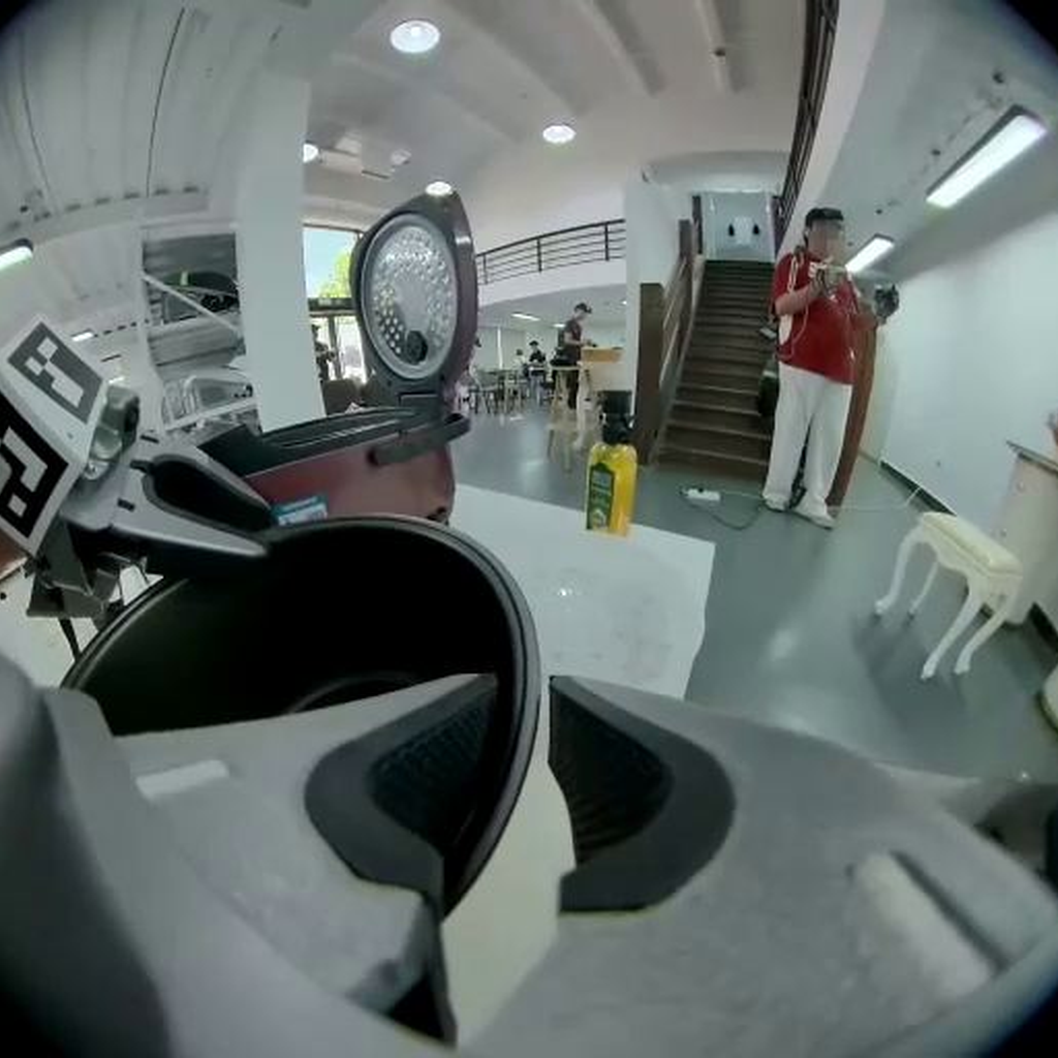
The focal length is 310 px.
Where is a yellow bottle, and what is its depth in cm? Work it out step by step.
Pixel: (612, 468)
Edges: (607, 529), (619, 391)
Size in the image = sqrt((619 - 607)^2 + (529 - 391)^2) = 139 px
Physical size ≈ 15.9 cm
Depth = focal length * physical size / size in the image = 310 * 15.9 / 139 = 35.5 cm
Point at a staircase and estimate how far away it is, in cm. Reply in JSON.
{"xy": [713, 430], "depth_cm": 219.0}
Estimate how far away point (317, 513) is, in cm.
25.4
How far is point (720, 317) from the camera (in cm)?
288.6
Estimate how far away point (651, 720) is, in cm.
6.7
